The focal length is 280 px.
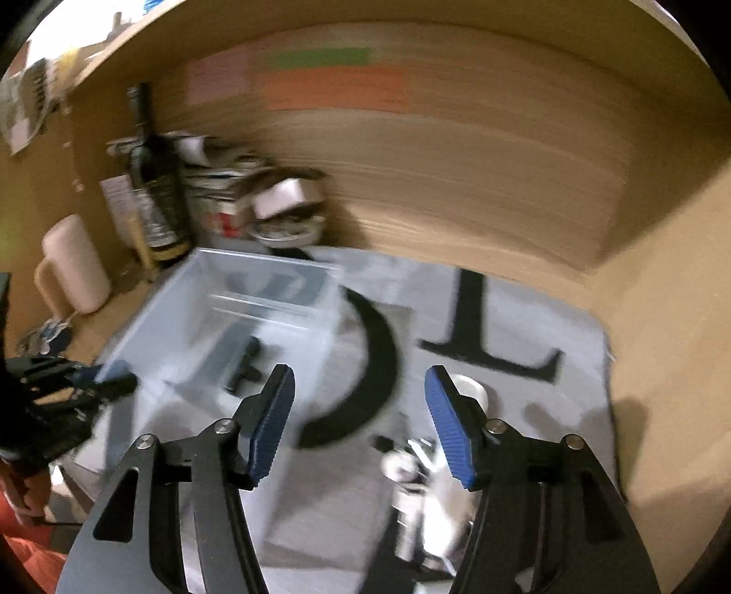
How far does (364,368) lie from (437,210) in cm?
24.2

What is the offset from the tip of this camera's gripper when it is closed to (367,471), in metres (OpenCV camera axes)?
(0.006, 0.094, 0.063)

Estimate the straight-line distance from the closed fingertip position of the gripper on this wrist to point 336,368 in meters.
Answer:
0.14

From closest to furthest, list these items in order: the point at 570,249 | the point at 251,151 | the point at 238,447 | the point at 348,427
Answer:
1. the point at 238,447
2. the point at 348,427
3. the point at 570,249
4. the point at 251,151

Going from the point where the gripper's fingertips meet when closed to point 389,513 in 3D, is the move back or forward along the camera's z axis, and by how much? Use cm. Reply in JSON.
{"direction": "forward", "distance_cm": 3.6}

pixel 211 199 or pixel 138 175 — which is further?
pixel 211 199

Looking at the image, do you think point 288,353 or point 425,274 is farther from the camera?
point 425,274

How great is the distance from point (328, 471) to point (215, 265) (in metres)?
0.23

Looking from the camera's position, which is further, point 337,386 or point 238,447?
point 337,386

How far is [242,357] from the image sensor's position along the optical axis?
0.25 meters

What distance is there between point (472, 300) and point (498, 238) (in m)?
0.11

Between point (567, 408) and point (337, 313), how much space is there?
0.27 metres

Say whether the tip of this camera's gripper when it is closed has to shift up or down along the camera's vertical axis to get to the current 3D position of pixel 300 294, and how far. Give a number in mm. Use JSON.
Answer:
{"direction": "up", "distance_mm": 45}

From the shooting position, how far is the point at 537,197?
0.987 feet

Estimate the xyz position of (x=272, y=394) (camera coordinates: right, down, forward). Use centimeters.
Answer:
(-3.0, 3.2, 9.2)

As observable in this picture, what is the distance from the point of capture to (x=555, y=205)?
0.30m

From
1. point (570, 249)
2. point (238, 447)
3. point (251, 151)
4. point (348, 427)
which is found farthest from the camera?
point (251, 151)

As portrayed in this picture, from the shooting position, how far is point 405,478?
18.5 centimetres

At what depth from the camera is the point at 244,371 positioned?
0.782 ft

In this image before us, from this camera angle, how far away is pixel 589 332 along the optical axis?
0.857ft

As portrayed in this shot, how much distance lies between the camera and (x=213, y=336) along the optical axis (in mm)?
280

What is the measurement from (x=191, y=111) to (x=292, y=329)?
44.9cm

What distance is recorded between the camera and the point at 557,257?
338mm

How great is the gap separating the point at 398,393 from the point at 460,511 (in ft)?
0.40

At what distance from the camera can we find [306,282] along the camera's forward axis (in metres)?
0.27

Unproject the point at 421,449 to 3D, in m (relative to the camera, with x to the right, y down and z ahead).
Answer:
(0.050, 0.116, 0.199)

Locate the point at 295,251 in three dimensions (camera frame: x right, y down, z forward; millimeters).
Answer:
(-84, -69, 369)
